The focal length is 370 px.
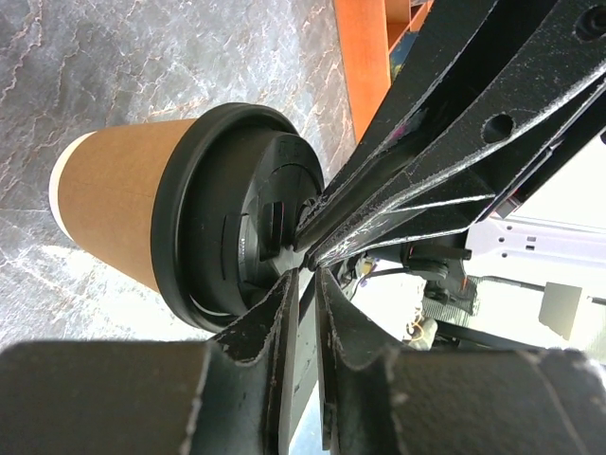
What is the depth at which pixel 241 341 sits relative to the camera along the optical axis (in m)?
0.079

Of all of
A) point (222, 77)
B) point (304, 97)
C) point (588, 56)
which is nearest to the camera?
point (588, 56)

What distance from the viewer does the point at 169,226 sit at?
109 millimetres

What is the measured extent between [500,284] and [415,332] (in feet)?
12.015

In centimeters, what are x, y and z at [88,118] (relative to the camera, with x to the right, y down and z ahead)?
(-10.3, -5.1, 17.2)

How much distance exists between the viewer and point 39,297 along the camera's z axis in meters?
0.166

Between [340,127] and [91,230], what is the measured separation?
12.74 inches

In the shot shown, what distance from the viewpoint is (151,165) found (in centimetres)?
12.0

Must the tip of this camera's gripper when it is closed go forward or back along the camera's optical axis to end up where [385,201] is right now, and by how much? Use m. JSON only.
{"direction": "back", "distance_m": 0.020}

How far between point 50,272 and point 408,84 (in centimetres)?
17.3

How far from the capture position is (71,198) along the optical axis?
148mm

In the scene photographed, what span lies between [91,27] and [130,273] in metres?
0.116

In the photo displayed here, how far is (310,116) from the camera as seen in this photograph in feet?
1.162

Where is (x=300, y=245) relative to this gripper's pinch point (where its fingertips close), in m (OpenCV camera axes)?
(-0.001, -0.012, -0.001)

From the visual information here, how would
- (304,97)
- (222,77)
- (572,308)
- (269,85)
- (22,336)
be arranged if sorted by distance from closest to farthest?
(22,336) < (222,77) < (269,85) < (304,97) < (572,308)

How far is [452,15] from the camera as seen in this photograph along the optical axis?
0.116 metres

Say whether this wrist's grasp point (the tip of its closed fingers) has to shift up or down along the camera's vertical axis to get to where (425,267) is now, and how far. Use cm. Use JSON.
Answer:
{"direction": "down", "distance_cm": 3.0}

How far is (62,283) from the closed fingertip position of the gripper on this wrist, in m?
0.118

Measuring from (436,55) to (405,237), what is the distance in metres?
0.072

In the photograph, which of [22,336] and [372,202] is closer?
[372,202]

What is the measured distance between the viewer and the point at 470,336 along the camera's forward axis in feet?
13.682

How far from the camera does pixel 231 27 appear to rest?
243 millimetres

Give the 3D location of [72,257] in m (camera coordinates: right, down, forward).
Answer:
(-0.113, 0.014, 0.176)

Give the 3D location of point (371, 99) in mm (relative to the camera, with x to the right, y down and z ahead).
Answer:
(71, -145, 415)

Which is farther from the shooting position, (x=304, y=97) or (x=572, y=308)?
(x=572, y=308)

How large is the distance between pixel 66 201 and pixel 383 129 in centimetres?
13.0

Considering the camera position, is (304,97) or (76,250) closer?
(76,250)
